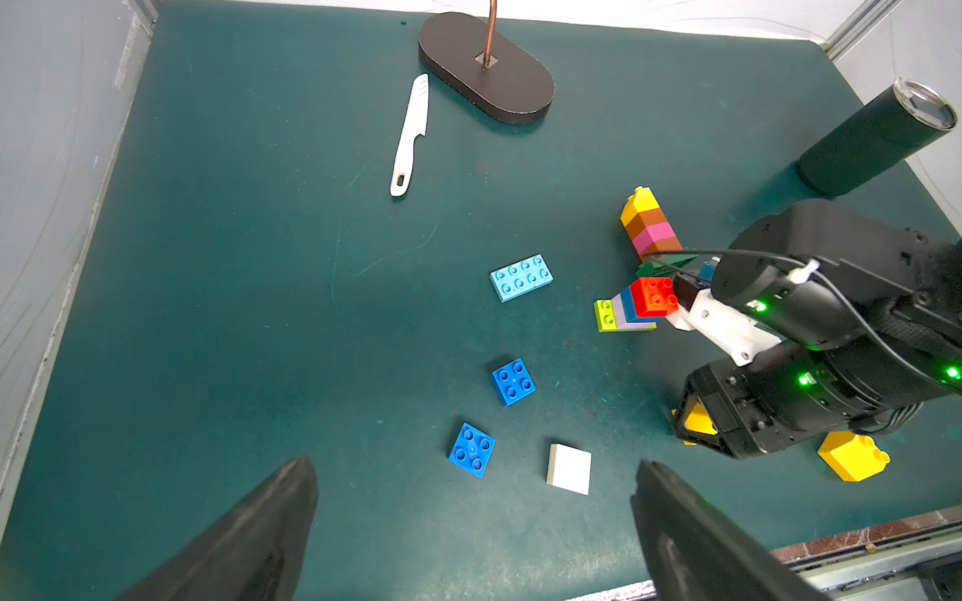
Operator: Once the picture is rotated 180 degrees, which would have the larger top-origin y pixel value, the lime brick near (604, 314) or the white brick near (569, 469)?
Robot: The lime brick
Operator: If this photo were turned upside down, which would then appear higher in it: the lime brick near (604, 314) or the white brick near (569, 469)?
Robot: The white brick
